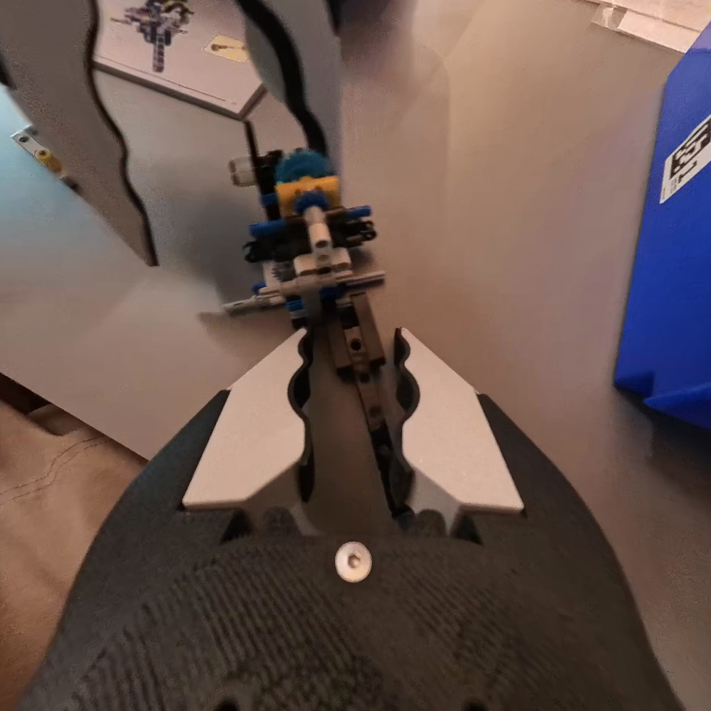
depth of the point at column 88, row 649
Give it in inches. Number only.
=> 1.7
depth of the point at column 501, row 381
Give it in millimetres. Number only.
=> 152
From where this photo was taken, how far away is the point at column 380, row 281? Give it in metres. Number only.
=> 0.169
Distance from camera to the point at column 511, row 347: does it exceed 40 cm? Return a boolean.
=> False
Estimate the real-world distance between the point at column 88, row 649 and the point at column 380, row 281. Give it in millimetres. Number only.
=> 161
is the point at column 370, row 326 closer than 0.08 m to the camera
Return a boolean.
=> False
